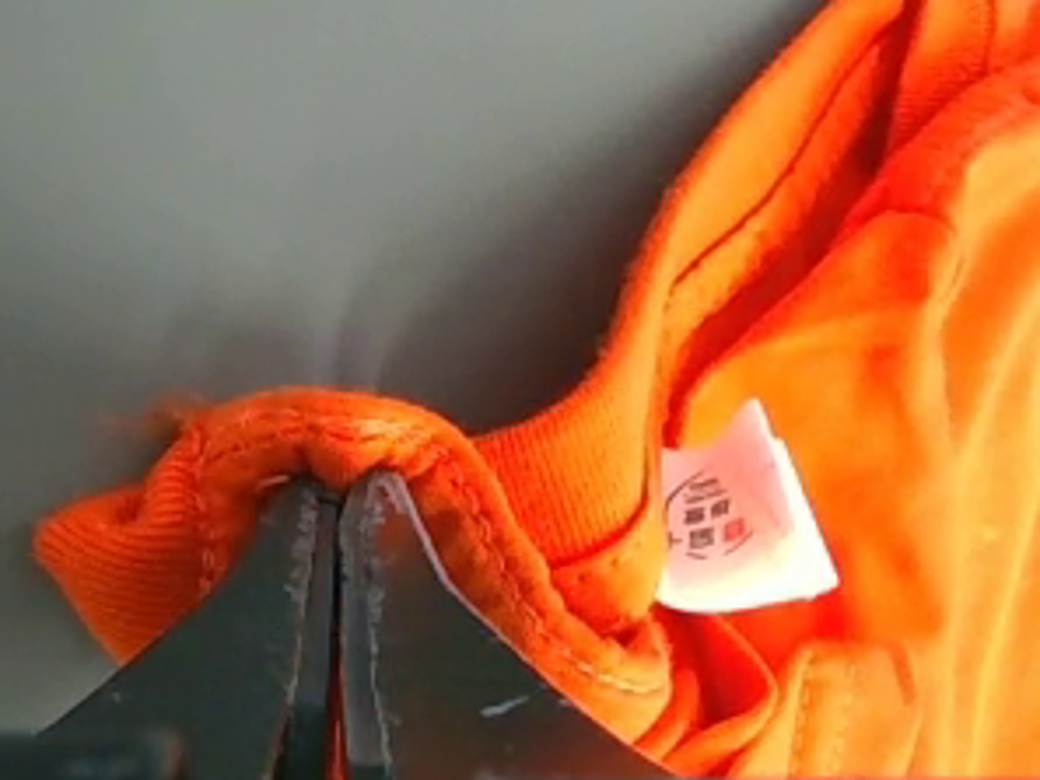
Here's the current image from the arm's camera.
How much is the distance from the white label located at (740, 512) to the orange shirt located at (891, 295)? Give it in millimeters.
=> Somewhere around 42 mm.
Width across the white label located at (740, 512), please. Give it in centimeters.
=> Probably around 2 cm.
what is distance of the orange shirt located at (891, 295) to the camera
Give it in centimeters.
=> Roughly 19 cm.
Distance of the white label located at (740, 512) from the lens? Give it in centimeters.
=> It's about 17 cm away.
